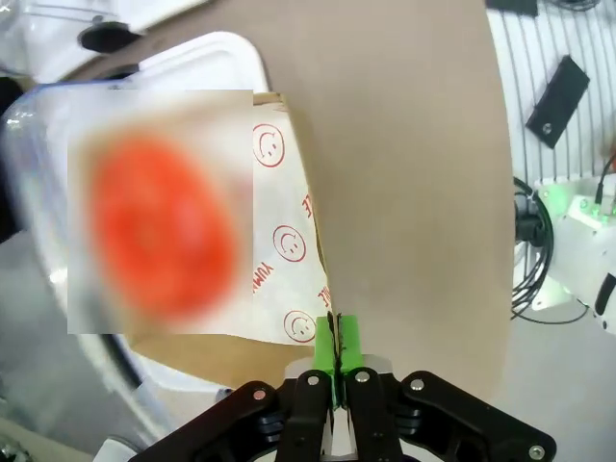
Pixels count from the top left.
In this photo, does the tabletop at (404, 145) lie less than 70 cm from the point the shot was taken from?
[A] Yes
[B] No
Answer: [A]
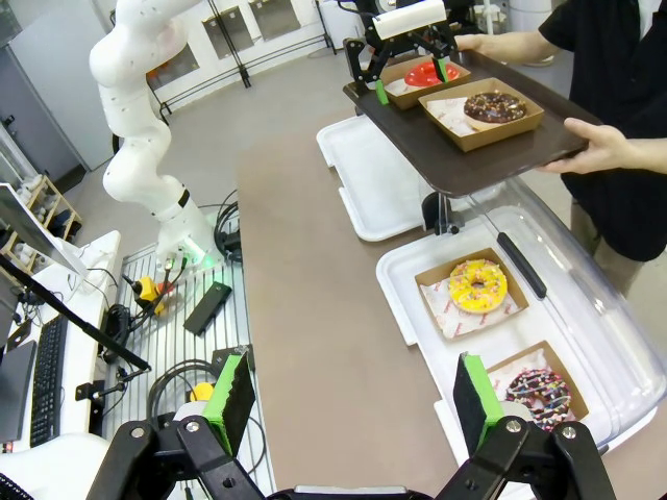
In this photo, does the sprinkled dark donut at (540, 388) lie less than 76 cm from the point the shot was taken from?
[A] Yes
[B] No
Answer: [A]
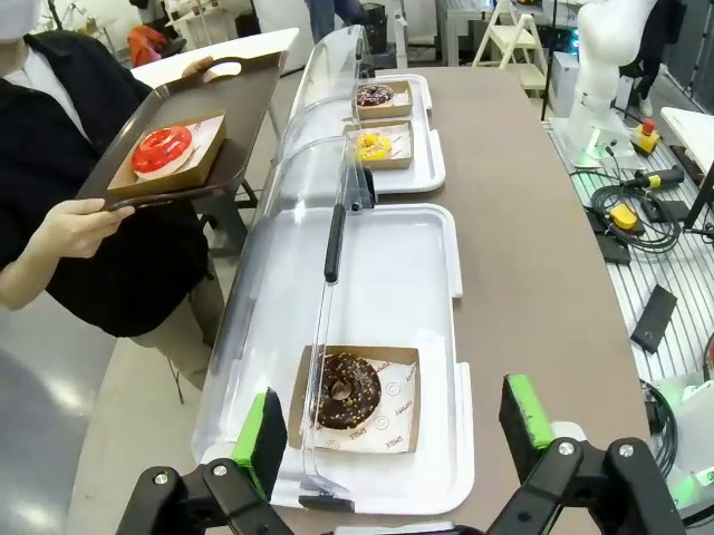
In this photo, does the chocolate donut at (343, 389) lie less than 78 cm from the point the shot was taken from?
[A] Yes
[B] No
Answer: [A]
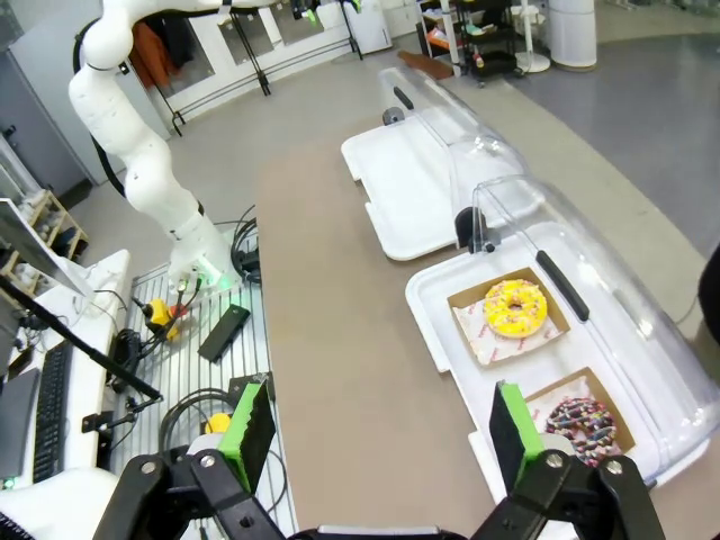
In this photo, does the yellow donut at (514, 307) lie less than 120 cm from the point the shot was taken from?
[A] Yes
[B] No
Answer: [A]
